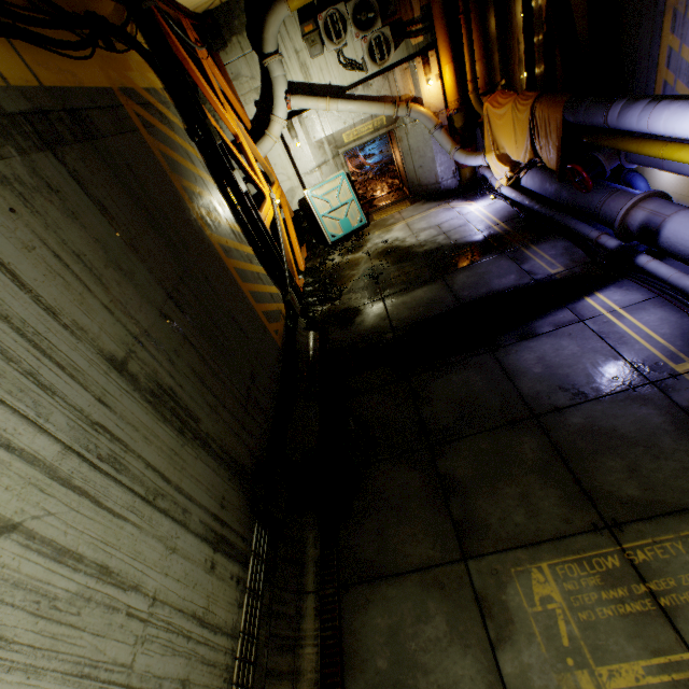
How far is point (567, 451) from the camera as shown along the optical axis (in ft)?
14.0

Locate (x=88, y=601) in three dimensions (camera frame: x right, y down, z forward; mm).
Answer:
(-1583, 1590, 2133)

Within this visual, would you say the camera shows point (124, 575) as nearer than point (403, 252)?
Yes

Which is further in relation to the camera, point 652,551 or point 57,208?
point 652,551

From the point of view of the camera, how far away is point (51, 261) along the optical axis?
267 centimetres

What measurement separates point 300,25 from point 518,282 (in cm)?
946

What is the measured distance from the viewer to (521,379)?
530 cm

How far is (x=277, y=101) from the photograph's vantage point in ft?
34.3

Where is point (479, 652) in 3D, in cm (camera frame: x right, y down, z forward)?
(126, 288, 322)

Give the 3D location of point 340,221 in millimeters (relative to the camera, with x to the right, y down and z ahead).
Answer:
(-134, -4397, 12289)

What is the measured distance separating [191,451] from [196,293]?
82.3 inches

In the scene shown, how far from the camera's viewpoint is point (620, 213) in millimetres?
6406

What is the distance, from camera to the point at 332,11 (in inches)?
369

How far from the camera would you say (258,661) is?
11.0 ft

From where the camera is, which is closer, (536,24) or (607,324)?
(607,324)

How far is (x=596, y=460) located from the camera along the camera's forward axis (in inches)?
160

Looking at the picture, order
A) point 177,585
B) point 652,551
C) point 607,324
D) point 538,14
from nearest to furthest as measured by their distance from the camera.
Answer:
1. point 177,585
2. point 652,551
3. point 607,324
4. point 538,14

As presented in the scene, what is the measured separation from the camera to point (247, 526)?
3875 mm

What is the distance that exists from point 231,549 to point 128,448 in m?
1.58

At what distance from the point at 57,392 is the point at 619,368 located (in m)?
6.33

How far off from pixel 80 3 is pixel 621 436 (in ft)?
27.7

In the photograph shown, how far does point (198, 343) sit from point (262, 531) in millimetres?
2349

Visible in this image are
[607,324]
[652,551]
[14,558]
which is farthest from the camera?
[607,324]
